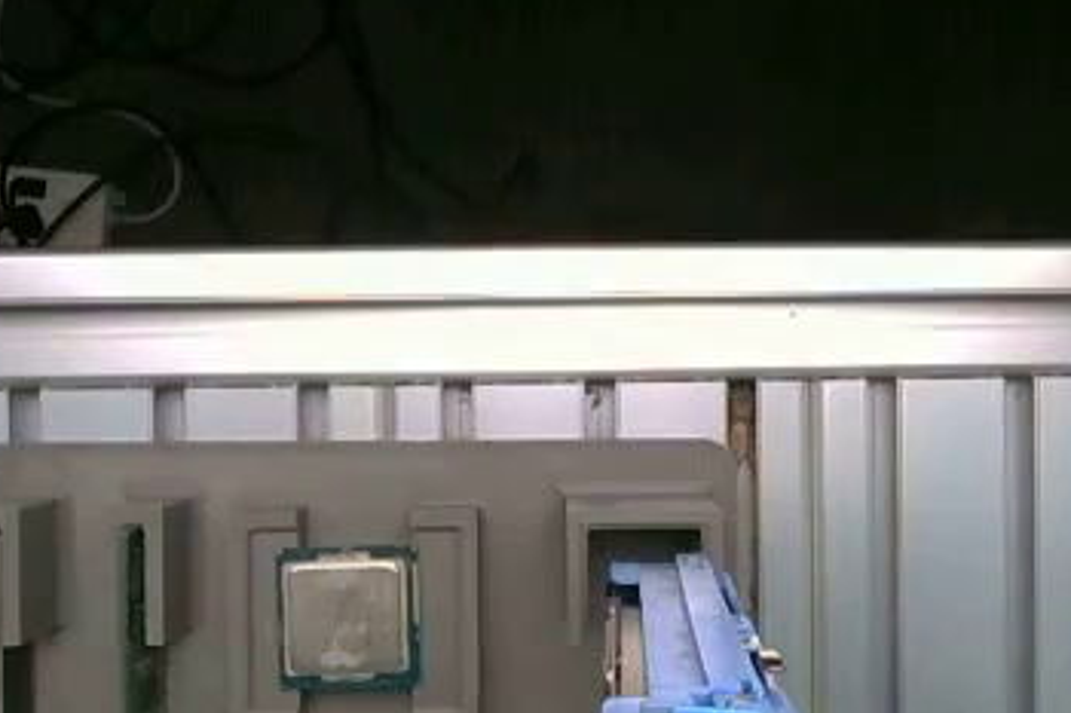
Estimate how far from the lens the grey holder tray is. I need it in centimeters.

32.4 centimetres

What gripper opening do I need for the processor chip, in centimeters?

3.6 centimetres

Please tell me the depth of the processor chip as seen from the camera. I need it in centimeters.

31.6 centimetres

